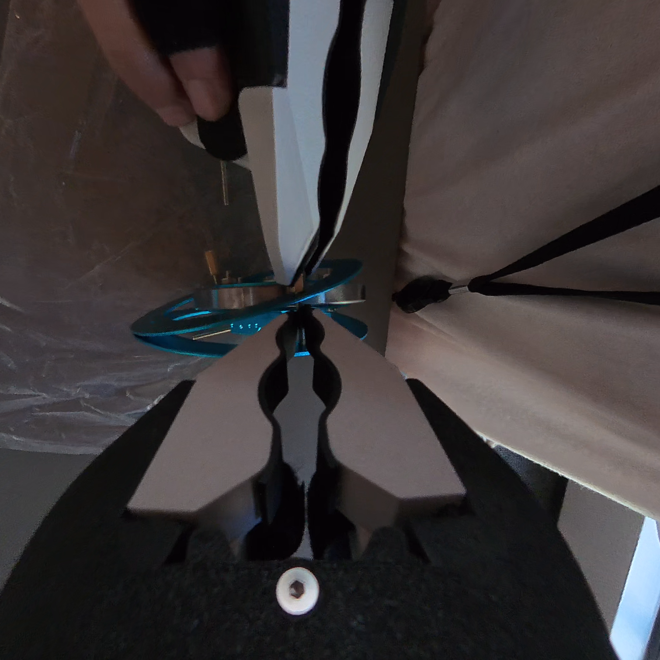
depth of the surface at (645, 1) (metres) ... 0.152
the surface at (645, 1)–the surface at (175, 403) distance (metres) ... 0.226
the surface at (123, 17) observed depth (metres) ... 0.094
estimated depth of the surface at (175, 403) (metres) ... 0.084
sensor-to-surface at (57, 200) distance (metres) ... 0.197
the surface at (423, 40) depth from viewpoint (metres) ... 0.257
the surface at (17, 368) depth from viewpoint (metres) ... 0.202
